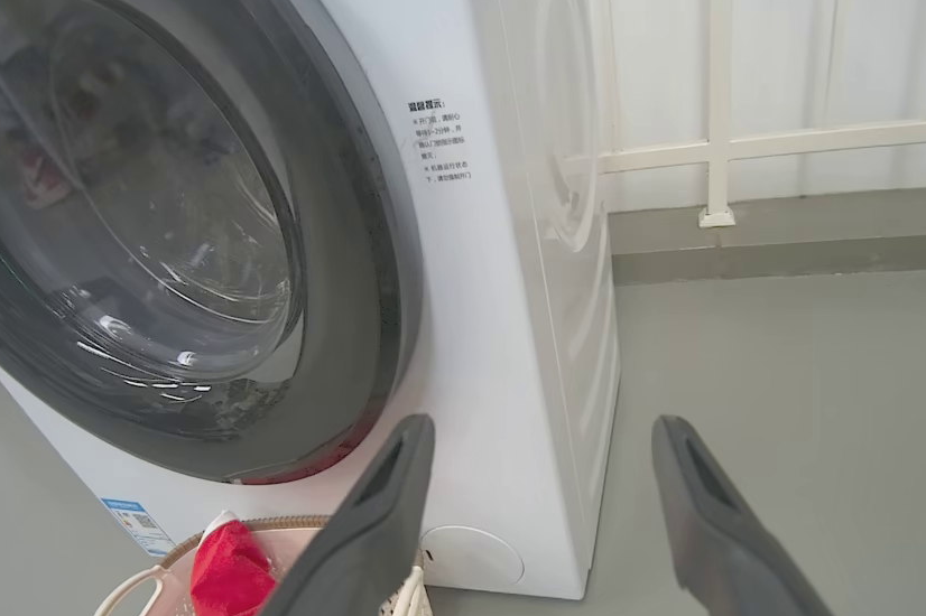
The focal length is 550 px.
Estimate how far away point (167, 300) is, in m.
0.457
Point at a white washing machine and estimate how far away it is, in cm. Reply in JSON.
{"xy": [219, 150], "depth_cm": 36.1}
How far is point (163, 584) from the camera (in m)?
0.505
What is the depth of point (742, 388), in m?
0.776
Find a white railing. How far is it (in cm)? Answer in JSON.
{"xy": [901, 131], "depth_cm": 92.2}
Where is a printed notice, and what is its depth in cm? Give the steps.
Pixel: (438, 128)
Edges: (432, 98), (447, 183)
Apparent size = √((447 - 432)² + (183 - 98)²) = 86 px
True size ≈ 4.5 cm
Distance from the camera = focal length × true size / apparent size = 550 × 4.5 / 86 = 28.8 cm
